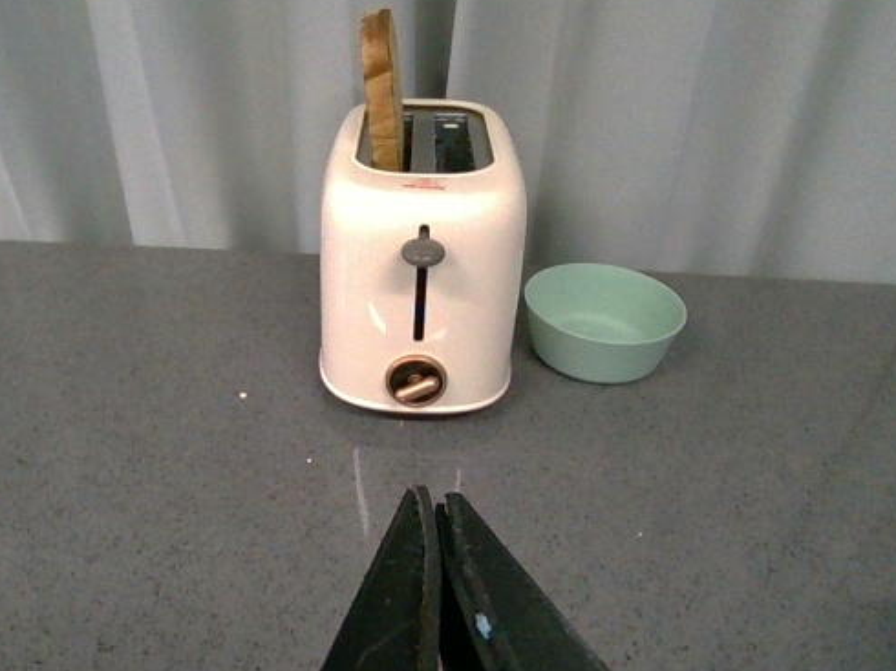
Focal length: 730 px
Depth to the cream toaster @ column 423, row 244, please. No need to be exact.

16 in

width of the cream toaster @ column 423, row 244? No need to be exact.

5 in

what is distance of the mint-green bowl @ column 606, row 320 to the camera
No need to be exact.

24 in

